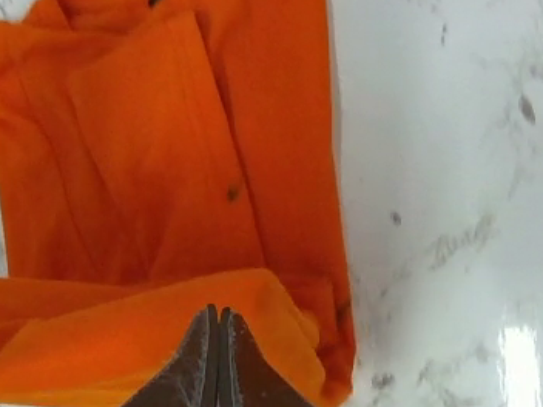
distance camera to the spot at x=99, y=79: 14 inches
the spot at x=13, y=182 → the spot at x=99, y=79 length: 3 inches
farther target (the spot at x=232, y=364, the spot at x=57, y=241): the spot at x=57, y=241
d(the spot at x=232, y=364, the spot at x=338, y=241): 8 inches
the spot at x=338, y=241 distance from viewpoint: 12 inches
